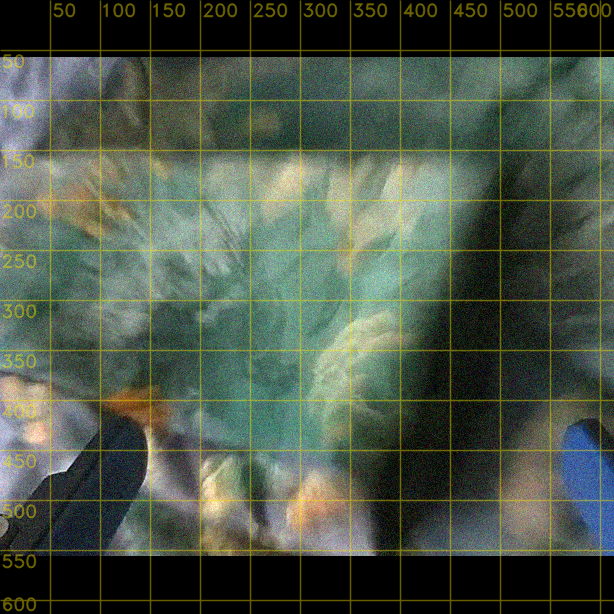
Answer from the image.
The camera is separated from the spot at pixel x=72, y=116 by 420 mm.
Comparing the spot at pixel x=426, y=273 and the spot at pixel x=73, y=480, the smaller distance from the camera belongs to the spot at pixel x=73, y=480.
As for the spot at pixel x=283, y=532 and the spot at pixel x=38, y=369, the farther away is the spot at pixel x=38, y=369.
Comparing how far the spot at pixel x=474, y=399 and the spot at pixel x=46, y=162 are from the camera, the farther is the spot at pixel x=46, y=162.
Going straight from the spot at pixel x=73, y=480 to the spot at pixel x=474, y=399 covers 115 mm.
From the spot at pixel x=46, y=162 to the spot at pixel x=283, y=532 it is 273 mm.
